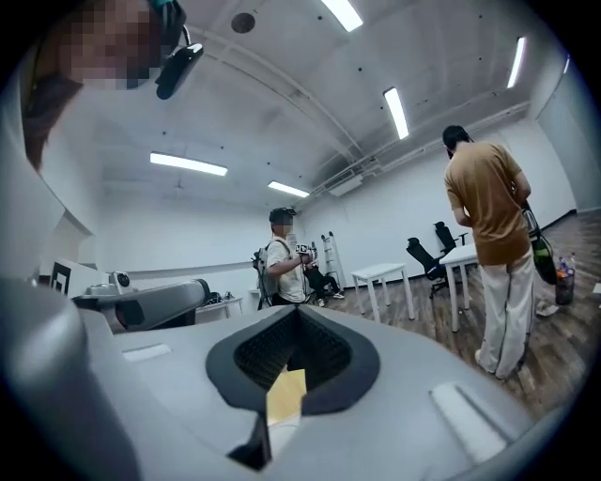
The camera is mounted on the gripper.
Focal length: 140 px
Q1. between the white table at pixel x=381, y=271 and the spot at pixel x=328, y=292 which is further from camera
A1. the spot at pixel x=328, y=292

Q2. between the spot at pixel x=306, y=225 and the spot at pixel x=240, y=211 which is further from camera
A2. the spot at pixel x=306, y=225

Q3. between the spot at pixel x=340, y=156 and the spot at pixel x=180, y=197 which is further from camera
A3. the spot at pixel x=340, y=156

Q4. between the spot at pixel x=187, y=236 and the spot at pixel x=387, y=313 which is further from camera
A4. the spot at pixel x=187, y=236

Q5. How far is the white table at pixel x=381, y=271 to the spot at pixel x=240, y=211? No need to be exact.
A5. about 3.2 m

